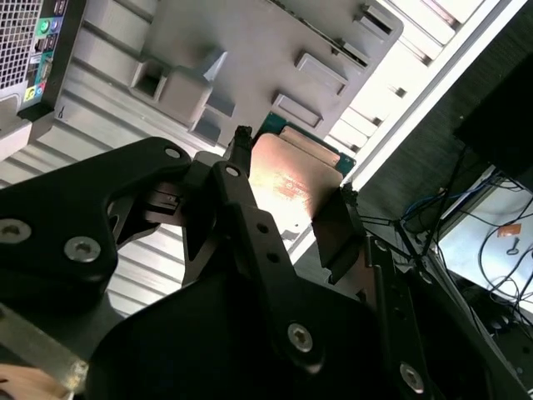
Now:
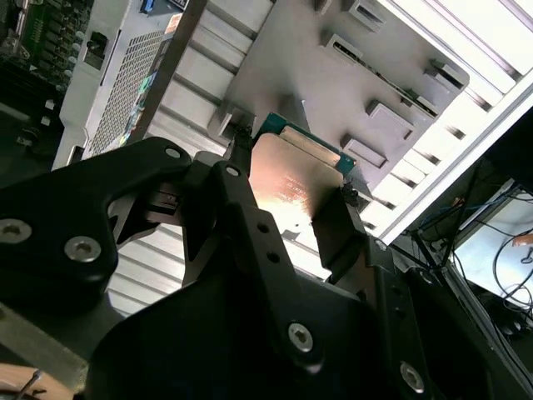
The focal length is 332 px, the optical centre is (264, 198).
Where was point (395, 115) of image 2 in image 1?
[325, 67]
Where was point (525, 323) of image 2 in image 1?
[513, 317]
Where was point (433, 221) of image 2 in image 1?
[416, 211]
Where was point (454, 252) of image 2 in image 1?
[438, 243]
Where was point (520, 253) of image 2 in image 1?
[505, 244]
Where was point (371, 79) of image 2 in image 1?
[295, 26]
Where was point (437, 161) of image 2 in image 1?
[379, 122]
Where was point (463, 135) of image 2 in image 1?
[404, 93]
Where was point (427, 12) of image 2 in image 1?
out of view
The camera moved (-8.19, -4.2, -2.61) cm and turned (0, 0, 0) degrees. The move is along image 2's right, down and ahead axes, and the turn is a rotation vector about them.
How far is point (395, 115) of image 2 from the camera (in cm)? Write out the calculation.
Match in image 1: (325, 67)
Lens distortion: small
Without the rotation = (325, 67) rotated by (0, 0, 0) degrees = (325, 67)
Parallax in x = 325 - 395 = -70 px
Pixels from centre = 325 - 264 = 61 px
Depth = (focal length × move right - pixels from centre × move ahead) / parallax = (332 × (-8.19) - 61 × (-2.61)) / (-70) = (-2719.08 - (-159.21)) / (-70) = -2559.87 / (-70) = 36.6 cm
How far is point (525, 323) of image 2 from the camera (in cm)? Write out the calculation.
Match in image 1: (513, 317)
Lens distortion: small
Without the rotation = (513, 317) rotated by (0, 0, 0) degrees = (513, 317)
Parallax in x = 513 - 525 = -12 px
Pixels from centre = 513 - 264 = 249 px
Depth = (focal length × move right - pixels from centre × move ahead) / parallax = (332 × (-8.19) - 249 × (-2.61)) / (-12) = (-2719.08 - (-649.89)) / (-12) = -2069.19 / (-12) = 172.4 cm
